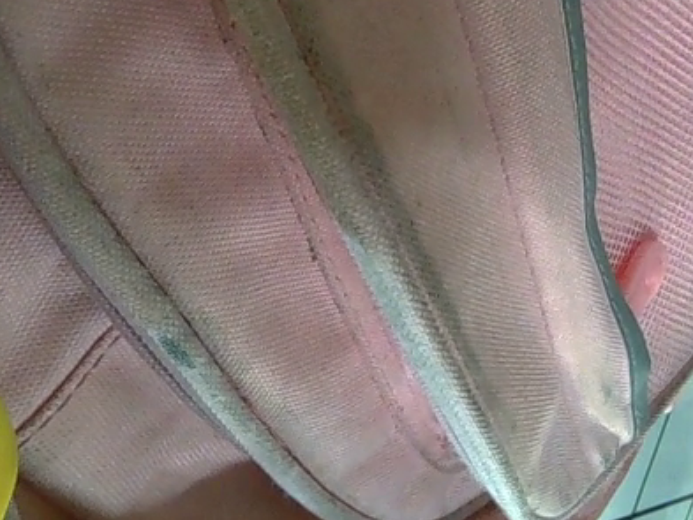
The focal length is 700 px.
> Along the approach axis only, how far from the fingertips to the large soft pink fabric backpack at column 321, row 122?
Around 23 millimetres.
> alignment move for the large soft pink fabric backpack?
5 millimetres to the left and 35 millimetres up.
